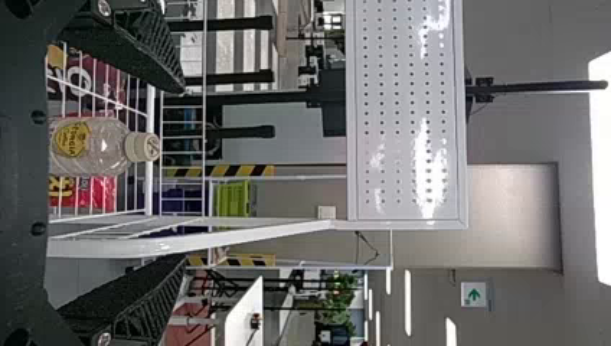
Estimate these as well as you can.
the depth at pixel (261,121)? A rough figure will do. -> 2.3 meters.
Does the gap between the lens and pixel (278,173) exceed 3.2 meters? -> Nope.
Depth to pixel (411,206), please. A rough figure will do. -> 0.5 meters.
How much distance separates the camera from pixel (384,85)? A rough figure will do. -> 0.5 meters.
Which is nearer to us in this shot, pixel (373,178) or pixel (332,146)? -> Pixel (373,178).
